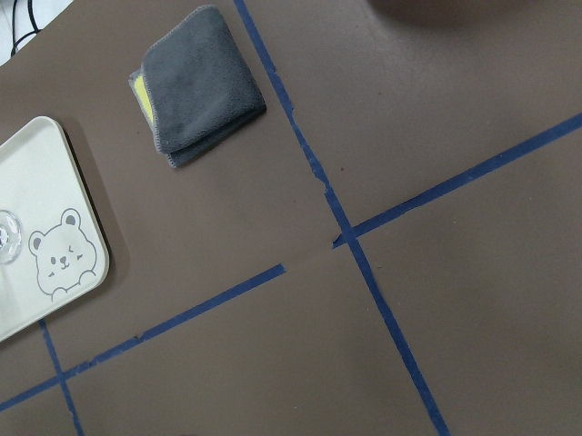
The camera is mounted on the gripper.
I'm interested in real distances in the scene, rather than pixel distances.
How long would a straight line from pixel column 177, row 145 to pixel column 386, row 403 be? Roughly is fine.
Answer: Approx. 32 centimetres.
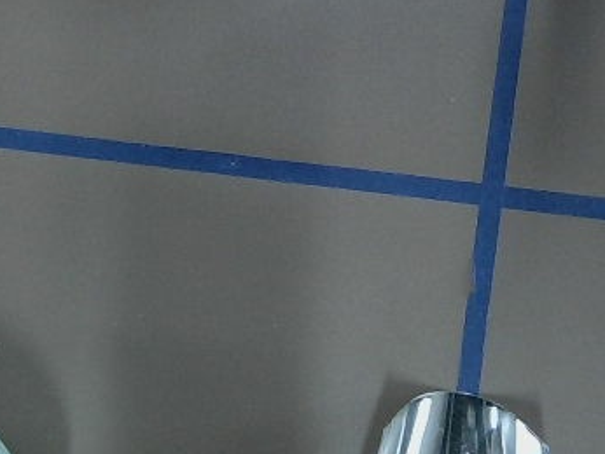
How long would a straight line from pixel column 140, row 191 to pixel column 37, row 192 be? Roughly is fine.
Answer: Approx. 5 centimetres.
